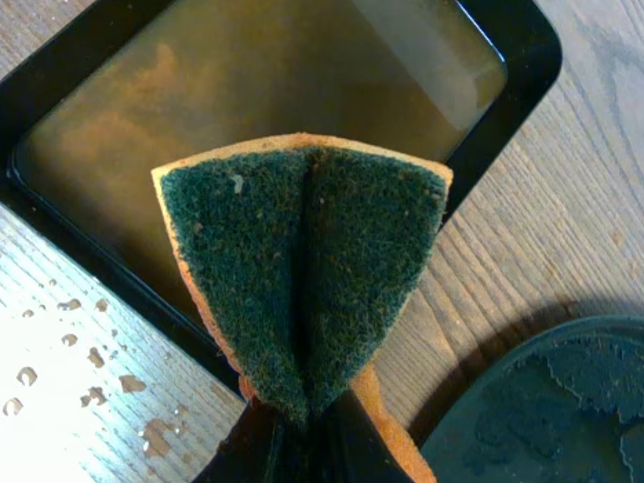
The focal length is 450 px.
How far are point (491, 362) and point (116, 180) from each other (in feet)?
0.838

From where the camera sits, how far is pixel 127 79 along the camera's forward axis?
8.58 inches

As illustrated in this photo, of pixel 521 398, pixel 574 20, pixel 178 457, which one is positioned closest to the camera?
pixel 178 457

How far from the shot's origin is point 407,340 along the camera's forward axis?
27.9 cm

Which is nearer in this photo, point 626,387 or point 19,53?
point 19,53

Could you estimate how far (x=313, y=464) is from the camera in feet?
0.245

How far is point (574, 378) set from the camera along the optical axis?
0.321m

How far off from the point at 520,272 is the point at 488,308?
0.116ft

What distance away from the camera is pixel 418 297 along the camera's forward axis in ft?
0.926

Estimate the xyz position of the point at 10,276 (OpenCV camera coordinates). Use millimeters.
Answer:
(-146, 16, 203)

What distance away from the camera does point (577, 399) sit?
12.70 inches

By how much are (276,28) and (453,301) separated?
0.643 ft

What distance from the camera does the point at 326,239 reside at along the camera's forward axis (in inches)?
3.12

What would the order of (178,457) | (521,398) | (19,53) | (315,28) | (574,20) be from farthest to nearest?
(574,20) → (521,398) → (315,28) → (178,457) → (19,53)

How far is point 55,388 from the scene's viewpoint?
0.689 feet

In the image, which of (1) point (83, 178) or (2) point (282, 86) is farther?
(2) point (282, 86)

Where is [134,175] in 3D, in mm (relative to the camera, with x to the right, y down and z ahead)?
(-94, -33, 220)

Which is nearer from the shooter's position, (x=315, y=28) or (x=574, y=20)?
(x=315, y=28)

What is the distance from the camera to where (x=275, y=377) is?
0.243ft

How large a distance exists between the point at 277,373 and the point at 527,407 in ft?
0.947

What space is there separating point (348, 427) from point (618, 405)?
0.355 metres

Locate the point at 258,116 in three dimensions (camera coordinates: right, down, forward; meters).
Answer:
(-0.035, -0.068, 0.242)

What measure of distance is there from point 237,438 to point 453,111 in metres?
0.263
